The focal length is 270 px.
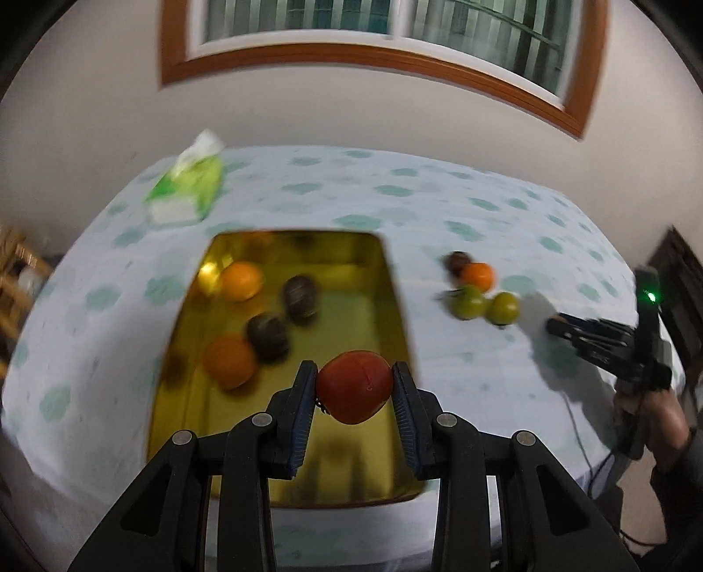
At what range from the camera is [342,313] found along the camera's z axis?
26.0 centimetres

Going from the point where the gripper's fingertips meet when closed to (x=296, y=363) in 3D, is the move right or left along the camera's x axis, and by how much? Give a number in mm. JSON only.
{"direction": "left", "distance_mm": 47}

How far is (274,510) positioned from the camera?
0.460 feet

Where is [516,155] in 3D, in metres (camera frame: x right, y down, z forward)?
(0.591, -0.512, 0.743)

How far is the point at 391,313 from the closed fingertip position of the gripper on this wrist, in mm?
105

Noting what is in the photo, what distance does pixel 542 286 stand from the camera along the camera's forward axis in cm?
32.6

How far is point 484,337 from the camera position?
0.26 metres

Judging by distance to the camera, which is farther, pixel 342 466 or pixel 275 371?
pixel 275 371

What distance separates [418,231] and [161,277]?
0.34m

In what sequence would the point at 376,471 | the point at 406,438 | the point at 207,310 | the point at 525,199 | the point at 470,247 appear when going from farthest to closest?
the point at 525,199, the point at 470,247, the point at 207,310, the point at 376,471, the point at 406,438

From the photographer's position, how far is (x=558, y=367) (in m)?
0.24

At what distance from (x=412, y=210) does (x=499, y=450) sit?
1.285ft

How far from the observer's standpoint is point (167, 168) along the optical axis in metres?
0.48

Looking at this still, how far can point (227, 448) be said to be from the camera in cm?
5.9

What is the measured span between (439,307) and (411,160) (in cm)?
44.5

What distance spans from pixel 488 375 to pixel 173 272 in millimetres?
364

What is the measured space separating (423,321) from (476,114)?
0.80m

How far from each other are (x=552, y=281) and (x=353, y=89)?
0.72 metres

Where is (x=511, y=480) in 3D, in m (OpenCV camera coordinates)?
(0.043, 0.050, 0.052)

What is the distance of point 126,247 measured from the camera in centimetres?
29.4

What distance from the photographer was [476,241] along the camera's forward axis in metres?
0.37

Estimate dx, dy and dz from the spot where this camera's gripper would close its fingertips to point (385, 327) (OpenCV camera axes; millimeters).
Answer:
(29, -8, 112)

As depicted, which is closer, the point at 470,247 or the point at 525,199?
the point at 470,247

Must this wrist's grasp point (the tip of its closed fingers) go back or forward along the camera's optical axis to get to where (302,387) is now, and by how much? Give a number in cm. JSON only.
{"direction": "back", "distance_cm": 3.8}

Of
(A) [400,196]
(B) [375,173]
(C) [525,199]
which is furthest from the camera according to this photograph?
(C) [525,199]

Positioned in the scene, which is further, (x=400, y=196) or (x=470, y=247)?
(x=400, y=196)

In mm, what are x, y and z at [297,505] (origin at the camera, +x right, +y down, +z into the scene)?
(-30, 114, 114)
